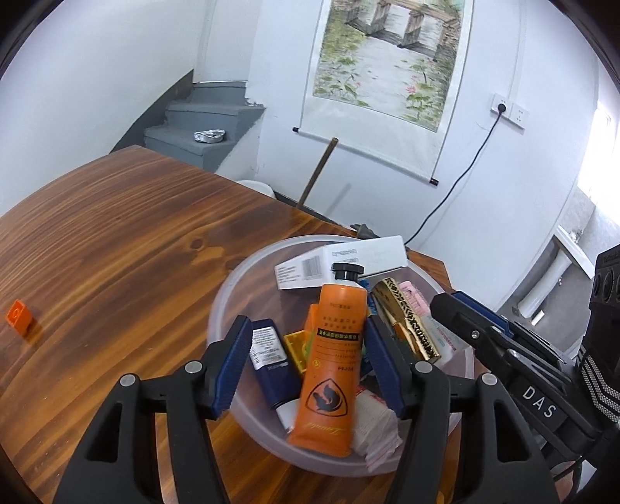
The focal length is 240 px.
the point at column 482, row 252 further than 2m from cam no
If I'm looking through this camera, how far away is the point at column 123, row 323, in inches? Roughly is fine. 6in
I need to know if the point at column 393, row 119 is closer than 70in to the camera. yes
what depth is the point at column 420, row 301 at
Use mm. 209mm
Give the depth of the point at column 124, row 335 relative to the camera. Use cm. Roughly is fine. 16cm
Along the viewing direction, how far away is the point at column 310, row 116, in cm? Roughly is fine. 107cm
